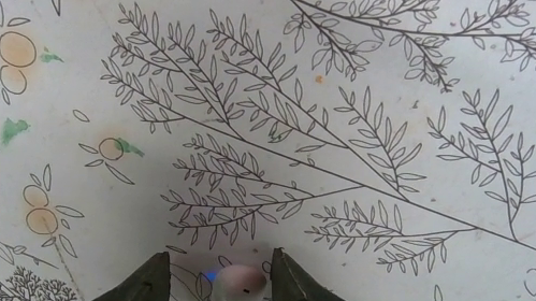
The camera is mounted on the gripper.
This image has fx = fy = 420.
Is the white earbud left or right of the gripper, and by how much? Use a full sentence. Laterally, the white earbud lies away from the gripper tips by 0.7cm to the right.
